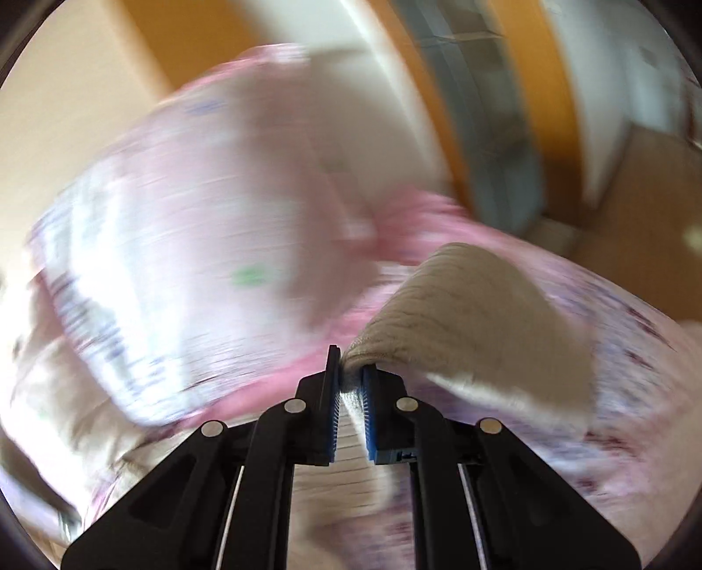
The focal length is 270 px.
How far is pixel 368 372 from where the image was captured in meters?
0.098

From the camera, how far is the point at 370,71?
330 millimetres

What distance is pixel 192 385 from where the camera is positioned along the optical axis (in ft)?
0.872

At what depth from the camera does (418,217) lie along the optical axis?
40.7 centimetres

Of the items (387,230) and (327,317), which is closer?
(327,317)

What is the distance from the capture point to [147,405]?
26.1 cm

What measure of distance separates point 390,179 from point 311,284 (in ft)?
0.825

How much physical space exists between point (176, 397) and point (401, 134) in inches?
20.09

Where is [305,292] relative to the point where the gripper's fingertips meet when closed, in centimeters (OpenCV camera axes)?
(-4.4, -3.1, 14.1)

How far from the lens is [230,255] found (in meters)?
0.234

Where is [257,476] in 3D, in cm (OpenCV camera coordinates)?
(-2.1, 4.3, 4.8)

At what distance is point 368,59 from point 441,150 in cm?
21.6

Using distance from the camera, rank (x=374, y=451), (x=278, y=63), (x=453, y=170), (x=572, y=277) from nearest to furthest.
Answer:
1. (x=374, y=451)
2. (x=572, y=277)
3. (x=278, y=63)
4. (x=453, y=170)

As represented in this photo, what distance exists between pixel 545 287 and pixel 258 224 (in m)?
0.287

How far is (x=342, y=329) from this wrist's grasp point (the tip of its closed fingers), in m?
0.176

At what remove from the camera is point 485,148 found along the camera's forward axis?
2.667 ft

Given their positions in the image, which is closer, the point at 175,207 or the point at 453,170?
the point at 175,207

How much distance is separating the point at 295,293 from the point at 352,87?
324 mm

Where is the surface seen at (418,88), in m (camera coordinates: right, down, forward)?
(0.122, -0.344, 0.370)

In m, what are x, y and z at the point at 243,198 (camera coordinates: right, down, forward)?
(-0.098, -0.082, 0.230)

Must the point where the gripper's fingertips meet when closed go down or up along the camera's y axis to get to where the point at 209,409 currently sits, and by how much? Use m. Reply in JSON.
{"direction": "down", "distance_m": 0.124}

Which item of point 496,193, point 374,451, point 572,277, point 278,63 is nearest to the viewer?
point 374,451

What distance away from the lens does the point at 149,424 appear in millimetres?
288

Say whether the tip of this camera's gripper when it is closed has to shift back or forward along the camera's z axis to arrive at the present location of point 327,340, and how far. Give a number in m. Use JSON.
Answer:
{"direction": "forward", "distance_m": 0.168}

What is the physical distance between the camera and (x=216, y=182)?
0.724ft

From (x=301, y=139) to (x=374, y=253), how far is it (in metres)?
0.171

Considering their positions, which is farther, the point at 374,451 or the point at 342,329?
the point at 342,329
